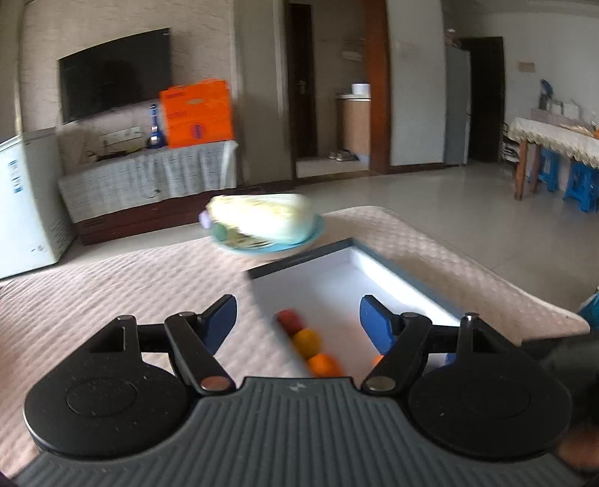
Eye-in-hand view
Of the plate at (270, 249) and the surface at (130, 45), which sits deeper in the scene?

I think the surface at (130, 45).

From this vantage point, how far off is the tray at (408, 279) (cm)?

The tray at (408, 279) sits about 32.5 cm away.

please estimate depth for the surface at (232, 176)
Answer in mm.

About 1723 mm from the camera.

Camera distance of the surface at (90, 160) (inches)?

I'd estimate 65.2 in.

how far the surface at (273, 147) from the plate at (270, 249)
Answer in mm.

I'd say 1852 mm.

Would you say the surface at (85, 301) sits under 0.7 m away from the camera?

Yes

